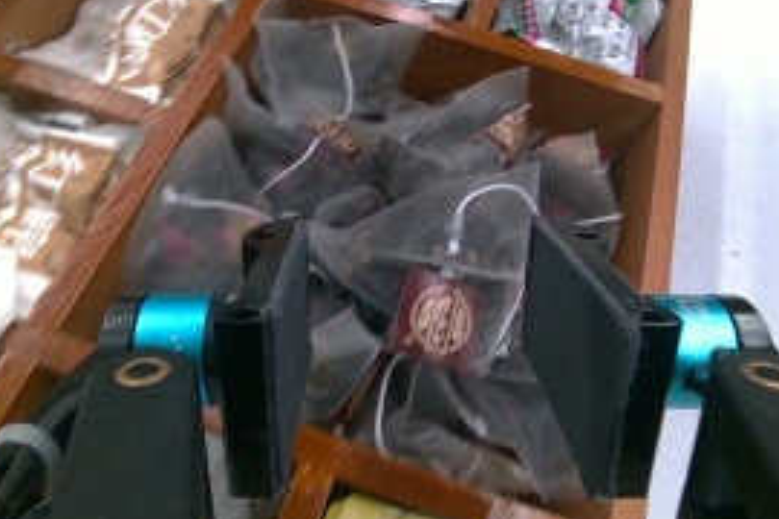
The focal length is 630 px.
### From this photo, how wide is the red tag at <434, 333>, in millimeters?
about 19 millimeters

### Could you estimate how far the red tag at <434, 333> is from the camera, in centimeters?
about 14.3 centimeters

